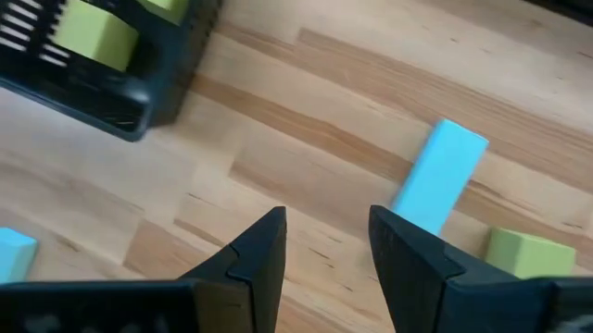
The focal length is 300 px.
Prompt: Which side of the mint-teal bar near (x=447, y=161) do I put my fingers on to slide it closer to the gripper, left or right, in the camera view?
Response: right

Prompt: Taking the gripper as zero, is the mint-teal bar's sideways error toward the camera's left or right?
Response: right

